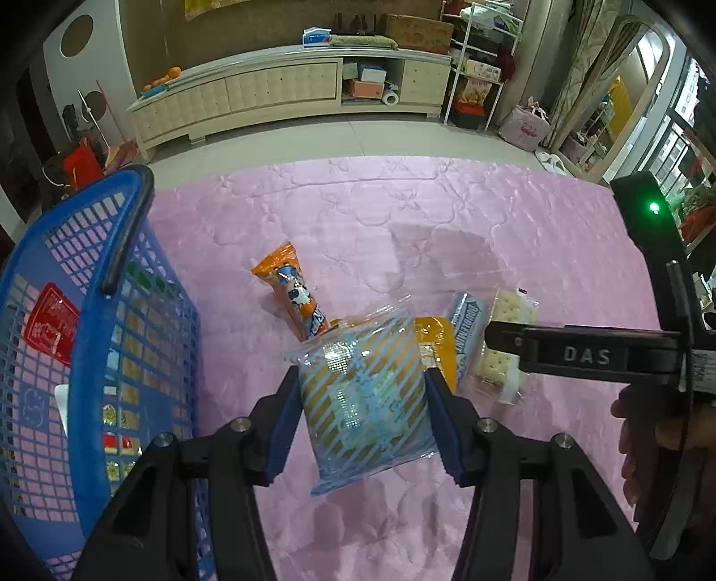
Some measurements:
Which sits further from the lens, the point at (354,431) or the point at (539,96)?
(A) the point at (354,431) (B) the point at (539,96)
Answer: B
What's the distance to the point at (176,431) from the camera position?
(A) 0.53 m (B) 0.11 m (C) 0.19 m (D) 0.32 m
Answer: B
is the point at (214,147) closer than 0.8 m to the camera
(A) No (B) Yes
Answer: A
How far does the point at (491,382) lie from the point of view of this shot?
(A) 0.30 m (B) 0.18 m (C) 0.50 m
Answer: B
